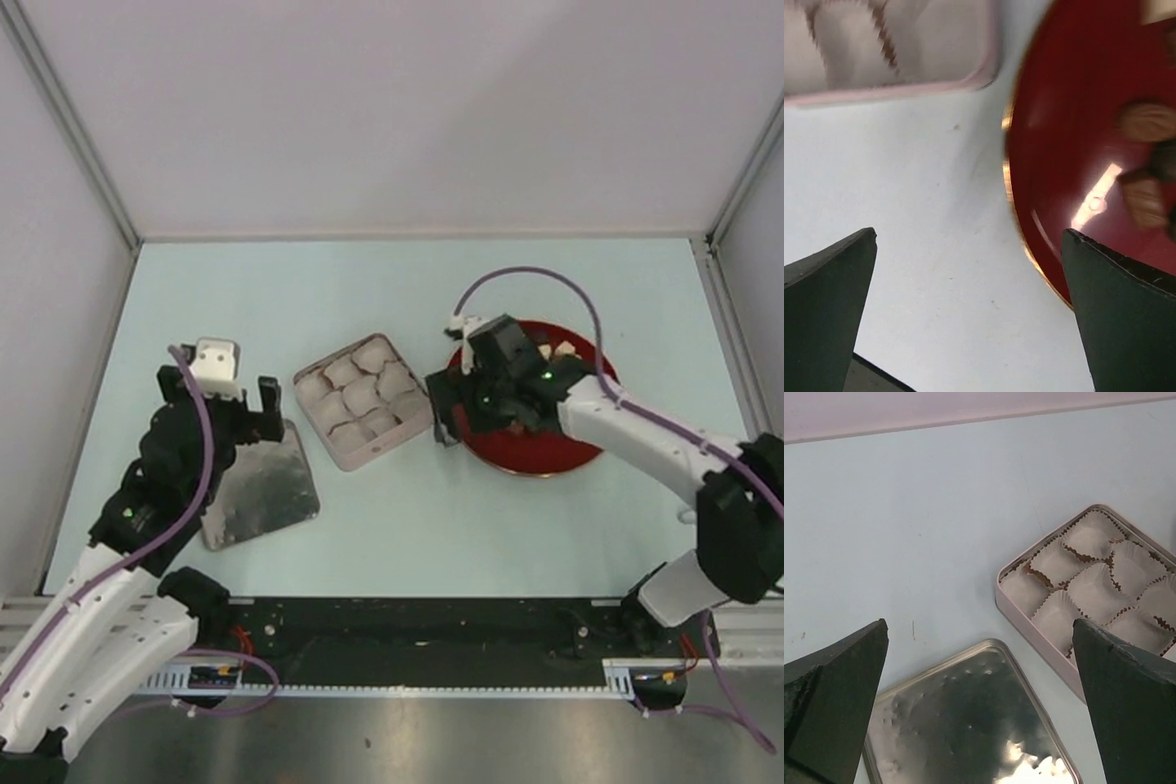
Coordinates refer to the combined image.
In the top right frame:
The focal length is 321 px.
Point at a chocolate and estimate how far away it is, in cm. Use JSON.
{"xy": [1149, 121], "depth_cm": 18.8}
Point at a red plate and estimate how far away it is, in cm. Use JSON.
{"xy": [1072, 122], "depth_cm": 21.1}
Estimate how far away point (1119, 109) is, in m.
0.202
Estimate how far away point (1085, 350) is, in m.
0.119
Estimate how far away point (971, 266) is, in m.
0.260
